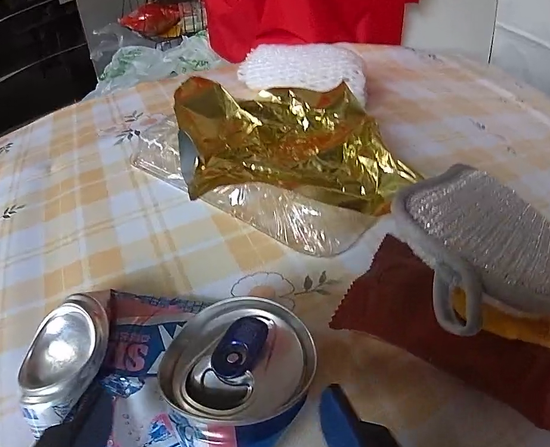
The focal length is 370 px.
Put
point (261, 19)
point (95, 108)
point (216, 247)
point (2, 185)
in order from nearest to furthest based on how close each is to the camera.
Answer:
point (216, 247)
point (2, 185)
point (95, 108)
point (261, 19)

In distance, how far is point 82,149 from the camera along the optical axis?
0.970 ft

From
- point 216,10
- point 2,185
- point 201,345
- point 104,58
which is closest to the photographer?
point 201,345

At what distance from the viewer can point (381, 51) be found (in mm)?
511

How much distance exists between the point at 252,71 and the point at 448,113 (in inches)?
8.22

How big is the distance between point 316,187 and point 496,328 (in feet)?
0.34

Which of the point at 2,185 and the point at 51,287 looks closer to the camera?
the point at 51,287

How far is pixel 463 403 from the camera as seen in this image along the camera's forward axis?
12.9 cm

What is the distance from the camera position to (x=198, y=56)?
3.186 feet

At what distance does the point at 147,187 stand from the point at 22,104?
1726mm

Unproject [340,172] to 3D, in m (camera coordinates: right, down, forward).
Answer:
(0.036, -0.028, 0.197)

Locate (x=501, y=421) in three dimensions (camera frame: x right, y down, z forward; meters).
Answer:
(0.105, 0.078, 0.121)

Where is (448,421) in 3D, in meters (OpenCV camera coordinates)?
(0.075, 0.076, 0.123)

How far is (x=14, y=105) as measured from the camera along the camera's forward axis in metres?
1.40

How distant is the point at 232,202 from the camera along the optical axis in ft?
0.70

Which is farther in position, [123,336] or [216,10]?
[216,10]

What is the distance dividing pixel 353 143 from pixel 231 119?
7.2 cm

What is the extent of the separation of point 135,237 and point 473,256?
17.4 centimetres

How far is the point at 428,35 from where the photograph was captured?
571mm

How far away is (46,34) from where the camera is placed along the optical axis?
1301mm

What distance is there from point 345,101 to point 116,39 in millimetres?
1214

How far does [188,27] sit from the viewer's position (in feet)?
3.61

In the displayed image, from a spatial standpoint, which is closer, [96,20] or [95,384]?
[95,384]
